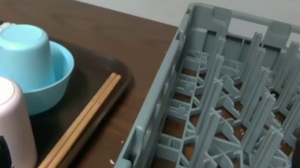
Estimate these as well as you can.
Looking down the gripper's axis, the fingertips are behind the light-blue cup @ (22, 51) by 197 millimetres.
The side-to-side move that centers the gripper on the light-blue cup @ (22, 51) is 127 millimetres left.
